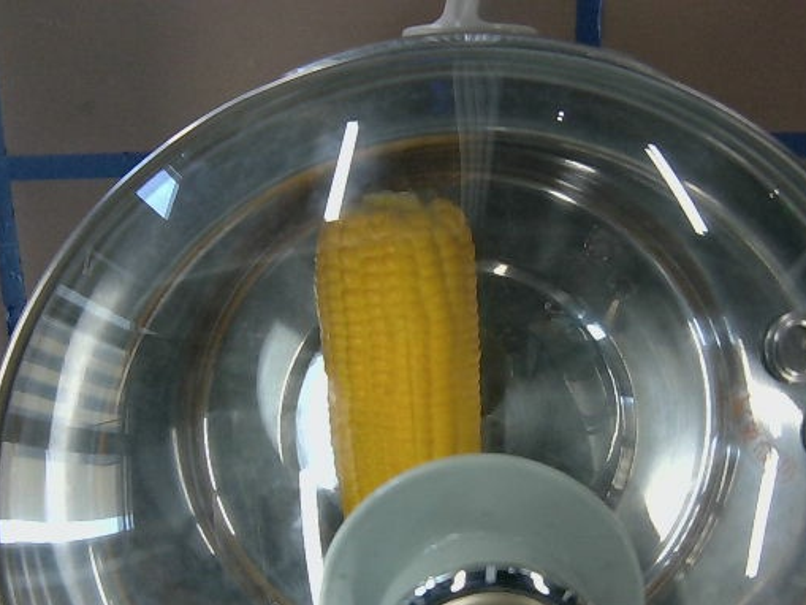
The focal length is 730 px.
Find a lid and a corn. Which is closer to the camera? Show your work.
Lid: at (703, 349), depth ≈ 24.8 cm
Corn: at (395, 262), depth ≈ 21.0 cm
Comparison: 21.0 < 24.8
Closer: corn
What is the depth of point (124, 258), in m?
0.178
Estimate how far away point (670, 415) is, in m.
0.270
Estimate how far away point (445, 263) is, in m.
0.214
